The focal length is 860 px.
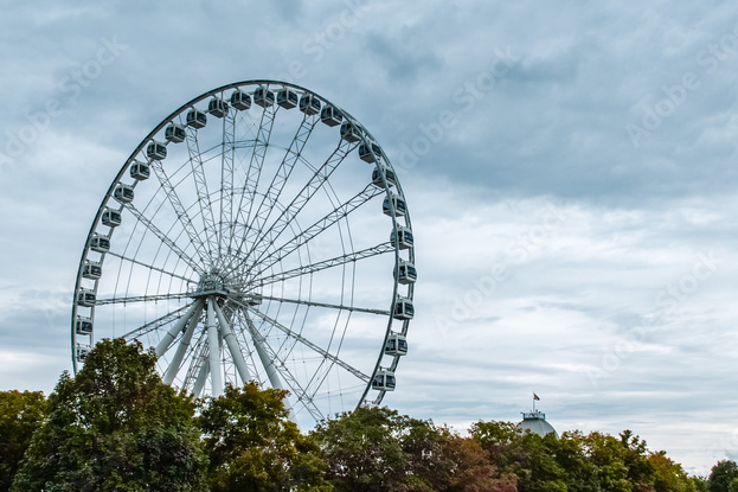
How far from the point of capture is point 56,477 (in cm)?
2988

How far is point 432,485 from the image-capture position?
49655 mm

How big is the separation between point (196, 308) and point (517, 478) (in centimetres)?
2384

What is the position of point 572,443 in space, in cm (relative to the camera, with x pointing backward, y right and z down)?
(-7072, 1699, 1651)

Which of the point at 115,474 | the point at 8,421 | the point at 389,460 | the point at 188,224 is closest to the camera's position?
the point at 115,474

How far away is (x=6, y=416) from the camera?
3595 centimetres

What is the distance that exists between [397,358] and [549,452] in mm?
22633

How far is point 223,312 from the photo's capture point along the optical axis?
53440mm

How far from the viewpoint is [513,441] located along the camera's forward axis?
210ft

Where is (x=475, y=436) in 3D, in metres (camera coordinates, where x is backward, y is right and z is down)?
(-64.04, 8.04, 14.41)

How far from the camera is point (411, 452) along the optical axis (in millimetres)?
49449

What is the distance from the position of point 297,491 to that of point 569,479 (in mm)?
35642

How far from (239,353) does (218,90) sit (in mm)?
16990

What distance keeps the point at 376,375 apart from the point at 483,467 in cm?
920

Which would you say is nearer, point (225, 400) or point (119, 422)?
point (119, 422)

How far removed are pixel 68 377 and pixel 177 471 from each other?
238 inches

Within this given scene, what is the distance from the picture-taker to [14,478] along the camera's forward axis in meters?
31.2

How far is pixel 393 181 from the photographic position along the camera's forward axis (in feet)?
180

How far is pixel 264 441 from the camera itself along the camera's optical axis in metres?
40.0

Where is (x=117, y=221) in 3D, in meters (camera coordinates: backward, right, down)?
(-57.10, -16.60, -1.59)

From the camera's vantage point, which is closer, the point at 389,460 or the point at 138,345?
the point at 138,345

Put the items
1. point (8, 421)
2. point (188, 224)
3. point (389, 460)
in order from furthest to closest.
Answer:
point (188, 224), point (389, 460), point (8, 421)

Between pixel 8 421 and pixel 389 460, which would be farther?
pixel 389 460
